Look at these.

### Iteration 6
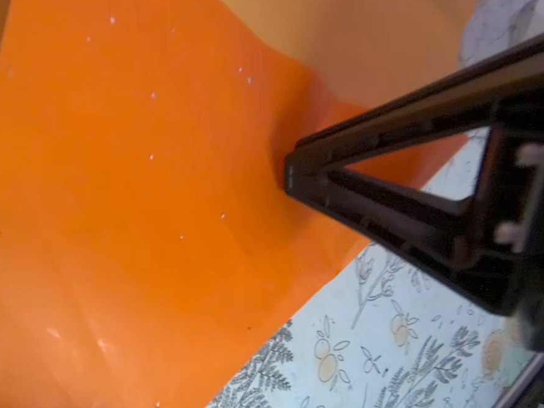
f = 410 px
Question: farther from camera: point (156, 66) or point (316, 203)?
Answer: point (316, 203)

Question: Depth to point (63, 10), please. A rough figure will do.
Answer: about 0.11 m


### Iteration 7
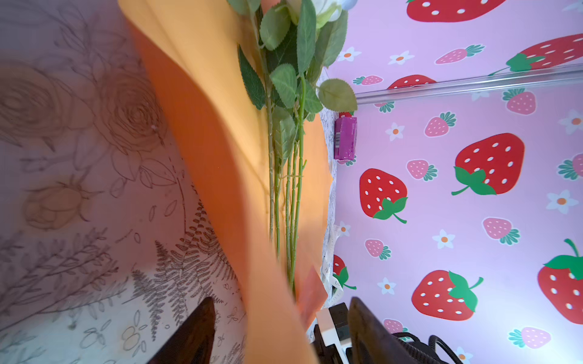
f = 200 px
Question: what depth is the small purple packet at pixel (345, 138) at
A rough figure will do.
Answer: about 0.67 m

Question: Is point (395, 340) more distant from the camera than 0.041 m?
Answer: yes

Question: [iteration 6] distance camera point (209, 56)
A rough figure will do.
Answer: about 0.14 m


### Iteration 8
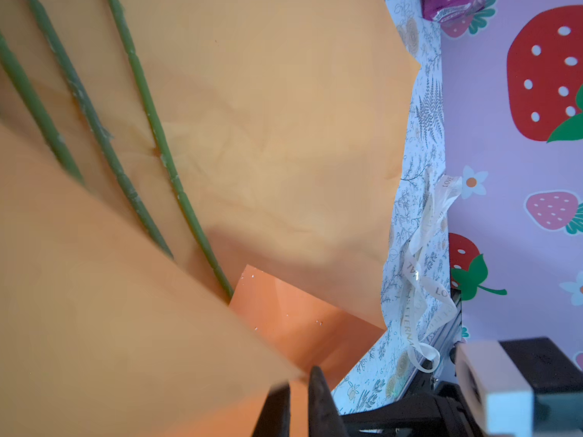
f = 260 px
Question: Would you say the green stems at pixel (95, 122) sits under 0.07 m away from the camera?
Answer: no

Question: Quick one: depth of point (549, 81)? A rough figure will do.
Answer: about 0.40 m

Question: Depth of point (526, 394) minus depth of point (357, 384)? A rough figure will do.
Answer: about -0.19 m


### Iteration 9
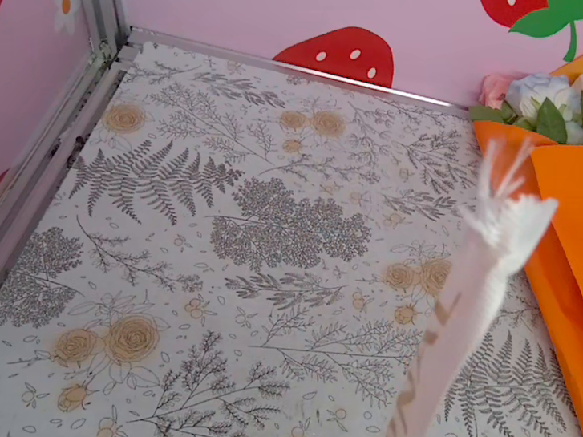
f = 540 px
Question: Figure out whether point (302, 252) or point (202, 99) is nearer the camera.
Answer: point (302, 252)


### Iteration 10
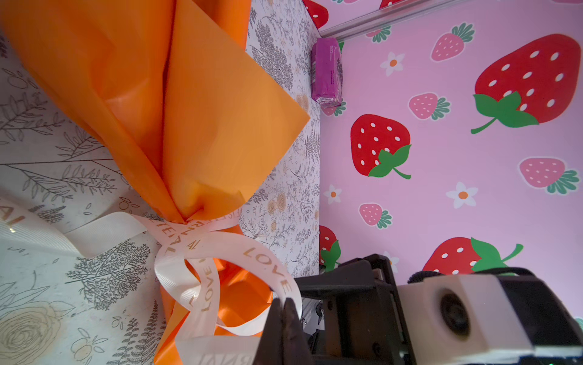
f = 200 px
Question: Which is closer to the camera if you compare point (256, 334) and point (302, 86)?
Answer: point (256, 334)

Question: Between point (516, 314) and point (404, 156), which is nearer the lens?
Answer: point (516, 314)

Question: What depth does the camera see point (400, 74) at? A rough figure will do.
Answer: about 0.59 m


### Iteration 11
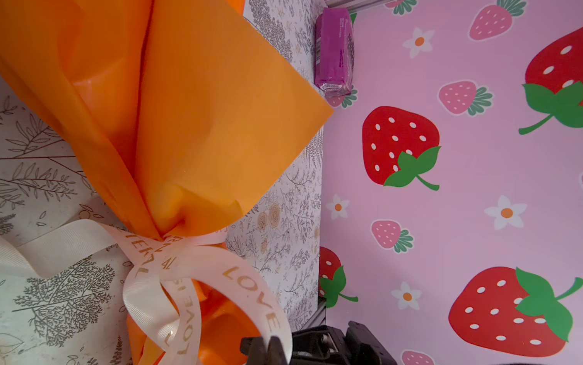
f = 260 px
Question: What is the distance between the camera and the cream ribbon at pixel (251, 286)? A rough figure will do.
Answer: about 0.11 m

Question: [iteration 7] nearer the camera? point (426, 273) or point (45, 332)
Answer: point (45, 332)

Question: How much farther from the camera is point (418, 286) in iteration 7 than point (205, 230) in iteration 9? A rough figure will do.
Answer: 0.20 m

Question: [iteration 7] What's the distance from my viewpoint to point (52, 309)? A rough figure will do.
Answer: about 0.09 m

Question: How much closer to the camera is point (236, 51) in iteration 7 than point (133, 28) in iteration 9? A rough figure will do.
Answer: 0.53 m

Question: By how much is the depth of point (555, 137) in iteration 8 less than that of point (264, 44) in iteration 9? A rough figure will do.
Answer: 0.29 m

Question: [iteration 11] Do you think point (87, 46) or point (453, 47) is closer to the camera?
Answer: point (87, 46)

